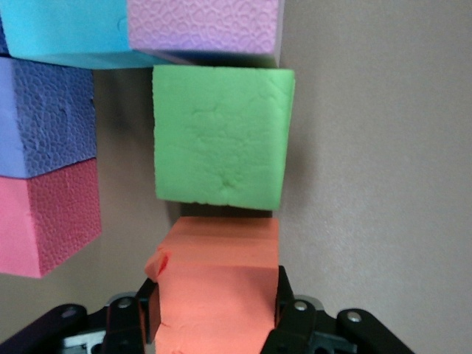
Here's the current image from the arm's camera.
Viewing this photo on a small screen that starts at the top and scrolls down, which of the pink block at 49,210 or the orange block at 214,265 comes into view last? the orange block
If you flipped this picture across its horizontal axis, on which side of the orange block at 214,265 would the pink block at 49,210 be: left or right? left
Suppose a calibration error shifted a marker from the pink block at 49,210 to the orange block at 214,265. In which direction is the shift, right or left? right
